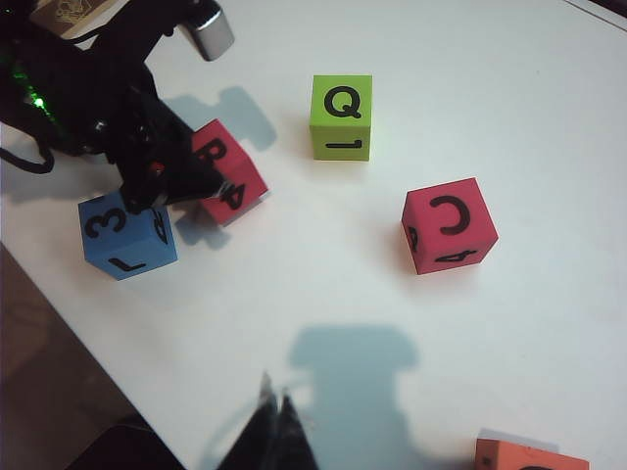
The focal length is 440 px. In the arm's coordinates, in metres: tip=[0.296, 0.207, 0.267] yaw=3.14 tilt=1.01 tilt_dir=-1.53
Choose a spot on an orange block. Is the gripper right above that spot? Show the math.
Orange block: at (495, 454)
Going straight down, the gripper lands at: (328, 439)
Gap right in the image ≈ 0.100 m
Gap up in the image ≈ -0.007 m
Image right, in the arm's axes = (cos(yaw), sin(yaw)) = (cos(3.14), sin(3.14)) = (-1.000, 0.002)
Image up, in the arm's axes = (-sin(yaw), cos(yaw)) = (-0.002, -1.000)
Move = gap right × image right + gap up × image up = 0.100 × (-1.000, 0.002) + (-0.007) × (-0.002, -1.000) = (-0.100, 0.007) m
New position = tip + move = (0.296, 0.207) + (-0.100, 0.007) = (0.196, 0.214) m
Length of the move = √((-0.100)² + 0.007²) = 0.100 m
Lined up (within 0.02 m)? 0.100 ≥ 0.02, so no
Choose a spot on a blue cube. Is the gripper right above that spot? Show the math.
Blue cube: at (124, 244)
Going straight down, the gripper lands at: (328, 439)
Gap right in the image ≈ -0.146 m
Gap up in the image ≈ 0.125 m
Image right, in the arm's axes = (cos(yaw), sin(yaw)) = (cos(3.14), sin(3.14)) = (-1.000, 0.002)
Image up, in the arm's axes = (-sin(yaw), cos(yaw)) = (-0.002, -1.000)
Move = gap right × image right + gap up × image up = -0.146 × (-1.000, 0.002) + 0.125 × (-0.002, -1.000) = (0.146, -0.125) m
New position = tip + move = (0.296, 0.207) + (0.146, -0.125) = (0.442, 0.082) m
Length of the move = √(0.146² + (-0.125)²) = 0.192 m
Lined up (within 0.02 m)? 0.192 ≥ 0.02, so no
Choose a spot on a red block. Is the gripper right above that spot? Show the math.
Red block: at (447, 222)
Going straight down, the gripper lands at: (328, 439)
Gap right in the image ≈ 0.085 m
Gap up in the image ≈ 0.139 m
Image right, in the arm's axes = (cos(yaw), sin(yaw)) = (cos(3.14), sin(3.14)) = (-1.000, 0.002)
Image up, in the arm's axes = (-sin(yaw), cos(yaw)) = (-0.002, -1.000)
Move = gap right × image right + gap up × image up = 0.085 × (-1.000, 0.002) + 0.139 × (-0.002, -1.000) = (-0.085, -0.139) m
New position = tip + move = (0.296, 0.207) + (-0.085, -0.139) = (0.211, 0.068) m
Length of the move = √((-0.085)² + (-0.139)²) = 0.163 m
Lined up (within 0.02 m)? 0.163 ≥ 0.02, so no
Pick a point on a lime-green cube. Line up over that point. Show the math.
Lime-green cube: at (340, 117)
Going straight down, the gripper lands at: (328, 439)
Gap right in the image ≈ 0.010 m
Gap up in the image ≈ 0.233 m
Image right, in the arm's axes = (cos(yaw), sin(yaw)) = (cos(3.14), sin(3.14)) = (-1.000, 0.002)
Image up, in the arm's axes = (-sin(yaw), cos(yaw)) = (-0.002, -1.000)
Move = gap right × image right + gap up × image up = 0.010 × (-1.000, 0.002) + 0.233 × (-0.002, -1.000) = (-0.010, -0.233) m
New position = tip + move = (0.296, 0.207) + (-0.010, -0.233) = (0.286, -0.026) m
Length of the move = √((-0.010)² + (-0.233)²) = 0.233 m
Lined up before moving (within 0.02 m)? 0.233 ≥ 0.02, so no
